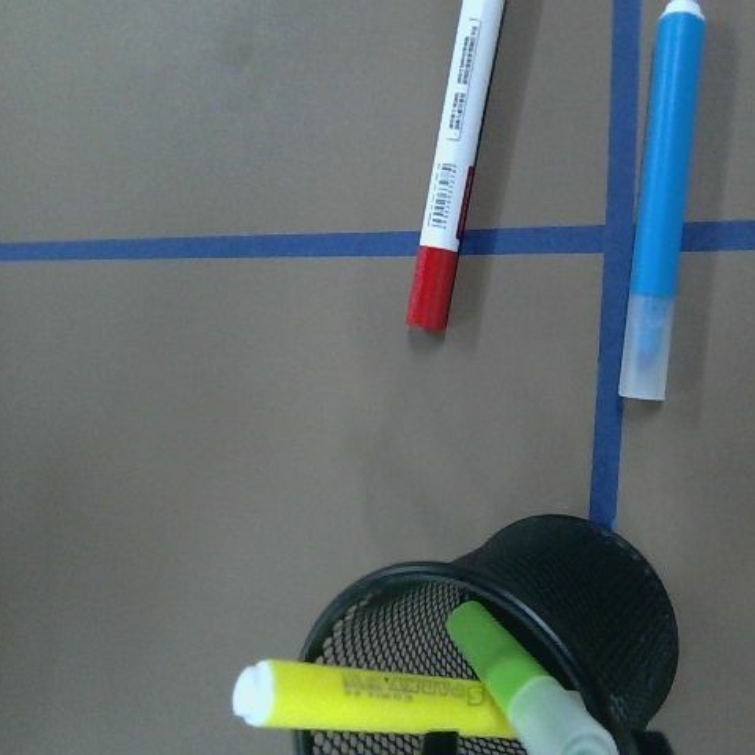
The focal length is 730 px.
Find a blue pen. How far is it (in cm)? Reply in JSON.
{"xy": [680, 27], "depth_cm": 23.7}
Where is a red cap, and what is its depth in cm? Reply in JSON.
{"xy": [436, 263], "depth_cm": 27.5}
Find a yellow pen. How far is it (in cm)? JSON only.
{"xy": [279, 692], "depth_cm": 15.4}
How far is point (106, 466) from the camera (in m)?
0.36
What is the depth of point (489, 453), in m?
0.28
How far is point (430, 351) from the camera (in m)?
0.29
